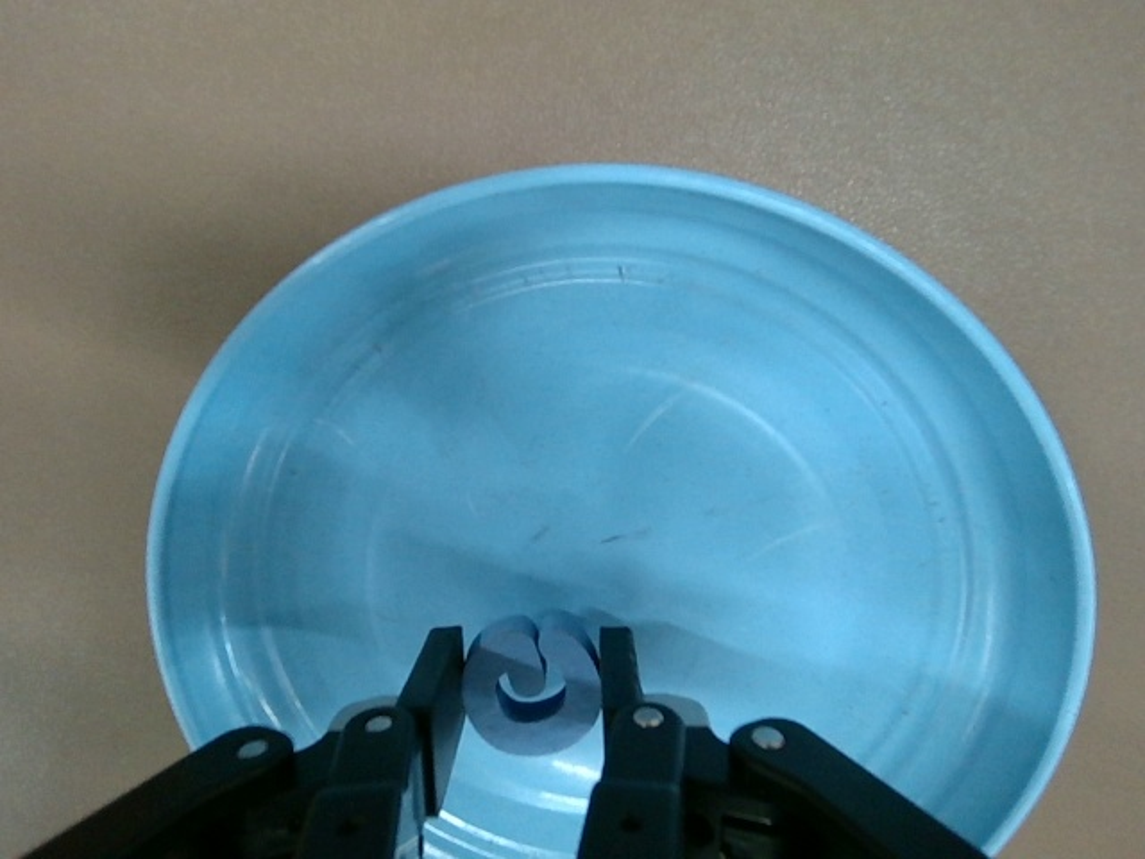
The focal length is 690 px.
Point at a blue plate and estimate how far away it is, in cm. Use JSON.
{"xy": [752, 358], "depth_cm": 14.5}
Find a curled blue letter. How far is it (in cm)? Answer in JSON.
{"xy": [530, 689], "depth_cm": 14.8}
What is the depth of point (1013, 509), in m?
0.14
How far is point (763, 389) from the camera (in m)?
0.15
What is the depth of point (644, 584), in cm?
16.1
